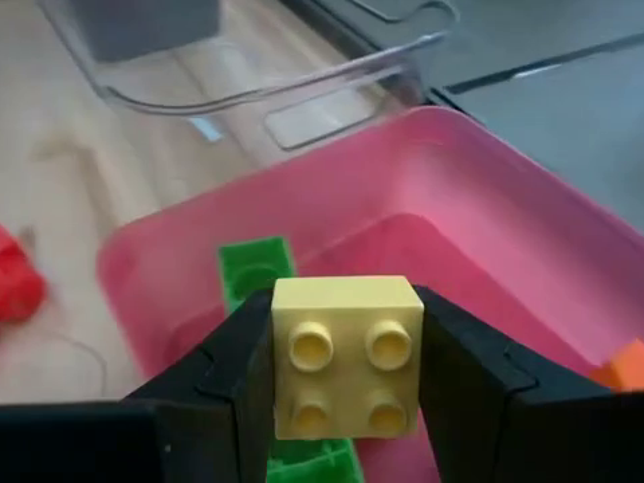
1. Is it more than 300 millimeters from the camera to the spot at pixel (254, 216)? Return a boolean.
False
2. Tell me how far into the scene the spot at pixel (90, 238) sits, measured from the camera.
247 millimeters.
3. Depth of the spot at pixel (374, 106) from the viewer?
355 millimeters.
4. Is the spot at pixel (295, 419) nearer than 200 millimeters to the camera or not? Return a boolean.
True
5. I need to know: is the spot at pixel (369, 314) over 60 millimeters from the camera? Return a boolean.
True
